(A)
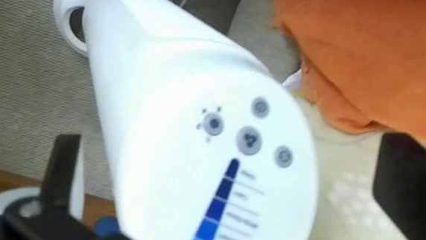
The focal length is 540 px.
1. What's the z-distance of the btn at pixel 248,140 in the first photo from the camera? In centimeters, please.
32.3
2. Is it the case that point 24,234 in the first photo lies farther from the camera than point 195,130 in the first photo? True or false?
False
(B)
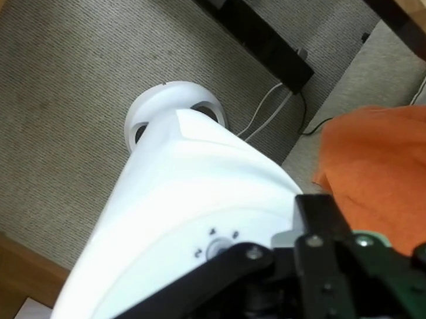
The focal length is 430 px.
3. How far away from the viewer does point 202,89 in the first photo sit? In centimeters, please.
31.8
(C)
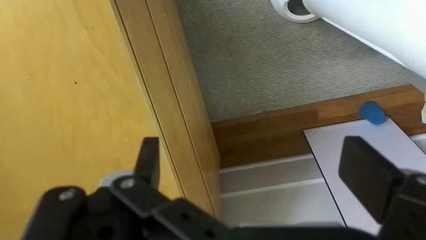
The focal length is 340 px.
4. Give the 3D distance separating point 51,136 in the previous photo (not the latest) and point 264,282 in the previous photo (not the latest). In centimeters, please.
106.4
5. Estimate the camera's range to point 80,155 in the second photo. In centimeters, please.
111.1
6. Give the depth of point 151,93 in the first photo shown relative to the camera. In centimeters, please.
33.0
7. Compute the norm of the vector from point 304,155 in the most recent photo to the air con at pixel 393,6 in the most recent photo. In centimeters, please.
102.2
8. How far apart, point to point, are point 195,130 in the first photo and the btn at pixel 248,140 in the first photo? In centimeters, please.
3.3
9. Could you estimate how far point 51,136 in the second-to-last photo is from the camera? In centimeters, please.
109.3
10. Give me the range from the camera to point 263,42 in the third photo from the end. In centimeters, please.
98.7
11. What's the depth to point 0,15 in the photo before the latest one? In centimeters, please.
102.6
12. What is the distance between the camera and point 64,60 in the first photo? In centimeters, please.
124.3
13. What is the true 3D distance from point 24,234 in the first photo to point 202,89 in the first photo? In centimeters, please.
22.1
